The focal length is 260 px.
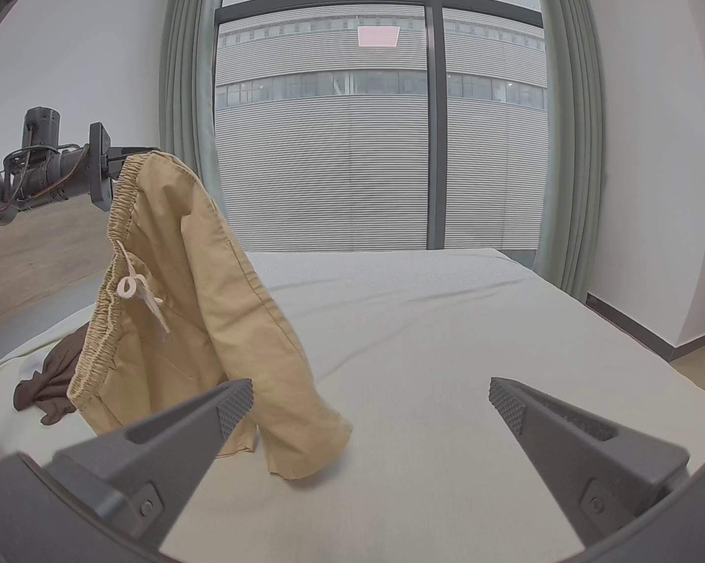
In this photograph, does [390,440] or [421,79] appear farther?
[421,79]

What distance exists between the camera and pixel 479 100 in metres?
1.16

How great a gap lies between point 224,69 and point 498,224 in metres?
2.01

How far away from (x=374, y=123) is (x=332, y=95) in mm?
304

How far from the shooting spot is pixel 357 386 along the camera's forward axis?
0.50 meters

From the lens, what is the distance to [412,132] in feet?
4.44

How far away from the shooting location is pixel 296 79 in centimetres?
123.8

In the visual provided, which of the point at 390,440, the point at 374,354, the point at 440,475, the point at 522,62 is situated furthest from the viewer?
the point at 522,62

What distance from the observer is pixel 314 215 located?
1544 mm

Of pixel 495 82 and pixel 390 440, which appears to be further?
pixel 495 82

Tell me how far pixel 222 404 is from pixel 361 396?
1.447 feet

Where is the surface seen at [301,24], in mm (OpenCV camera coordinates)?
(-349, -1566, 1102)

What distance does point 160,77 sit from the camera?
1061 mm

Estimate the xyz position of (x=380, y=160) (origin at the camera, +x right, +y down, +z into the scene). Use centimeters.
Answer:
(16.5, -72.4, 142.1)

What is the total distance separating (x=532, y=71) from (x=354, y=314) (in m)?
1.81

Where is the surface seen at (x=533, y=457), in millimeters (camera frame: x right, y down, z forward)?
(56, 58, 62)

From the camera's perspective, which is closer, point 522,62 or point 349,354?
point 349,354

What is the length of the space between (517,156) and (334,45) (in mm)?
1316

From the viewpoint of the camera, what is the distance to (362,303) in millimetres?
834

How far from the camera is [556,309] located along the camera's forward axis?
0.70 meters

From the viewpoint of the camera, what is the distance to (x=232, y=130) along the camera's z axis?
134.9cm

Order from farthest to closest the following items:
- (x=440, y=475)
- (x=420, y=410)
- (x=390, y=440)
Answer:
(x=420, y=410) → (x=390, y=440) → (x=440, y=475)

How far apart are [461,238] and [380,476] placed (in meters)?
1.40
